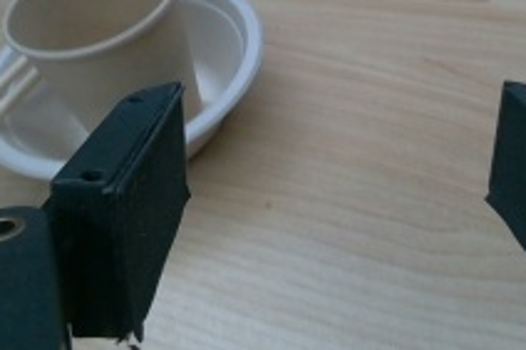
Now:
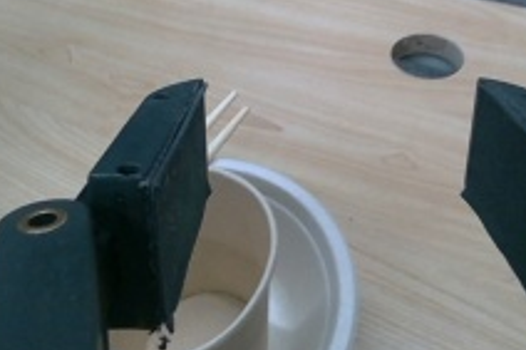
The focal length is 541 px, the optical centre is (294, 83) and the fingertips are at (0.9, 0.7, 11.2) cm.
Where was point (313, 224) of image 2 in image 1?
[234, 10]
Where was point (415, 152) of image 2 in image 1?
out of view
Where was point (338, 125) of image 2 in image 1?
out of view
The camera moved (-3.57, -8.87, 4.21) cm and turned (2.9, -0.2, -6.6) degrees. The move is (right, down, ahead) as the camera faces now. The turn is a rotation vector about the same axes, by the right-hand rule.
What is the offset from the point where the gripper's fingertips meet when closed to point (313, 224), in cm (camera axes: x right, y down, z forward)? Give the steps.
Same point in image 1: (234, 10)
Lens distortion: small
With the camera's turn undone = (234, 10) rotated by (-2.9, 0.2, 6.6) degrees = (243, 31)
Shift in y = 31 - 224 = -193 px
Pixels from centre = 31 - 83 = -52 px
Depth = (focal length * move down - pixels from centre * move ahead) / shift = (541 * (-8.87) - (-52) * 4.21) / (-193) = (-4798.67 - (-218.92)) / (-193) = -4579.75 / (-193) = 23.7 cm
Right of the camera = (x - centre x) * depth / focal length = (313 - 294) * 23.7 / 541 = 0.8 cm
Down from the camera = (y - centre y) * depth / focal length = (224 - 83) * 23.7 / 541 = 6.2 cm
Offset = (right, down, depth) - fingertips = (0.8, 6.2, 23.7) - (0.9, 0.7, 11.2) = (-0.1, 5.5, 12.5) cm
Between the fingers? no
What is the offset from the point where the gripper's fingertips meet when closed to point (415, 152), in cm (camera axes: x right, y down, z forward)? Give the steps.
Same point in image 1: out of view, so can't triangulate
Estimated depth ≈ 31.3 cm
Right of the camera = (x - centre x) * depth / focal length = (415 - 294) * 31.3 / 541 = 7.0 cm
Down from the camera = (y - centre y) * depth / focal length = (152 - 83) * 31.3 / 541 = 4.0 cm
Offset = (right, down, depth) - fingertips = (7.0, 4.0, 31.3) - (0.9, 0.7, 11.2) = (6.1, 3.3, 20.1) cm
Between the fingers? no
